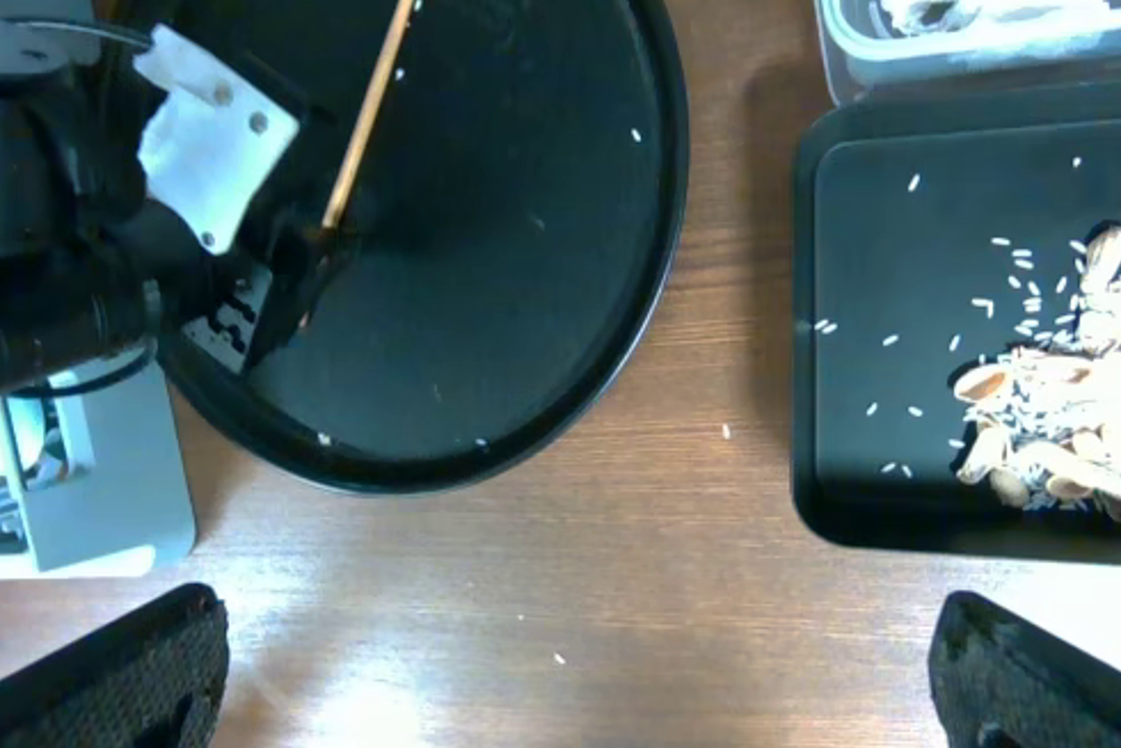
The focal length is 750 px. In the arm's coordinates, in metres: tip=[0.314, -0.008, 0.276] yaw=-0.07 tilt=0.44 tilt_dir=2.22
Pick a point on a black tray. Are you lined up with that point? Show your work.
Black tray: pixel (897, 257)
Spot straight below the gripper: (751, 369)
Offset right in the image ≈ 0.064 m
Offset up in the image ≈ 0.056 m
Image right, in the arm's axes = (cos(yaw), sin(yaw)) = (cos(-0.07), sin(-0.07)) = (0.998, -0.070)
Image up, in the arm's axes = (-sin(yaw), cos(yaw)) = (0.070, 0.998)
Move = offset right * image right + offset up * image up = 0.064 * (0.998, -0.070) + 0.056 * (0.070, 0.998) = (0.068, 0.051) m
New position = tip + move = (0.314, -0.008) + (0.068, 0.051) = (0.382, 0.043) m
Distance to move = sqrt(0.068^2 + 0.051^2) = 0.085 m
Lined up (within 0.02 m)? 0.085 >= 0.02, so no
